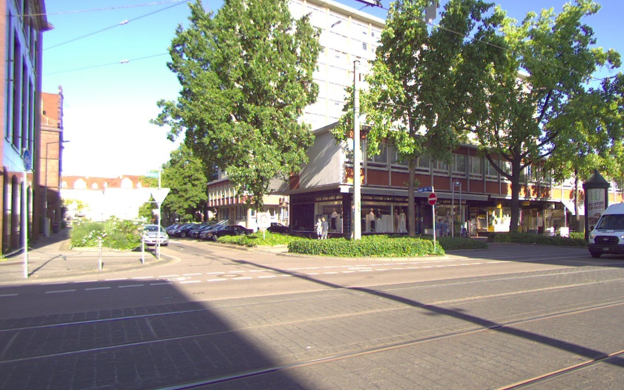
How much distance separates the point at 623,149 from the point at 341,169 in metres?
34.0

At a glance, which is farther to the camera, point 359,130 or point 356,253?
point 359,130

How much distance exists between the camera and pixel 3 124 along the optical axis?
61.2 ft

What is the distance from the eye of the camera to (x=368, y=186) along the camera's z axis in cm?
2876

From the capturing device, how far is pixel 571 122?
31.6 m

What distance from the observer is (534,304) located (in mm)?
7020

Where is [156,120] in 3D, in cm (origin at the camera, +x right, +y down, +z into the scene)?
(-1120, -516, 2965)

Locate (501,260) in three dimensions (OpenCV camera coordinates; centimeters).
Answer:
(765, 255, 1549)

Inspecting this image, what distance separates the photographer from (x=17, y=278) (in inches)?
484

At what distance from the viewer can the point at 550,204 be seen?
4694 cm

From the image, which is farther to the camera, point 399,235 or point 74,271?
point 399,235

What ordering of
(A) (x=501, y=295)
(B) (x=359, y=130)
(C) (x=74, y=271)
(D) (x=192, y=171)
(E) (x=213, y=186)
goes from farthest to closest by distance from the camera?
1. (D) (x=192, y=171)
2. (E) (x=213, y=186)
3. (B) (x=359, y=130)
4. (C) (x=74, y=271)
5. (A) (x=501, y=295)

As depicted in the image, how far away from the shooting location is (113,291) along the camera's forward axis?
10.0 meters

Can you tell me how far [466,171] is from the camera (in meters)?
34.0

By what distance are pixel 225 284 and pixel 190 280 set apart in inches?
57.0

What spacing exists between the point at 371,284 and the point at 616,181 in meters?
52.6

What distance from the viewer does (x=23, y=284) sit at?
11.4 m

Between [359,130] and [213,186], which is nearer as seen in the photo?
[359,130]

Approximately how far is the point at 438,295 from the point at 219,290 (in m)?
5.25

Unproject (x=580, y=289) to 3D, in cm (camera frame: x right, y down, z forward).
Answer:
(609, 205, 856)

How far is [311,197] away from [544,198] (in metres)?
27.5

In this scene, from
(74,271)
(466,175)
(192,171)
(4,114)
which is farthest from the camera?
(192,171)

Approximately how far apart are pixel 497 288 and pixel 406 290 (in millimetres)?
2077
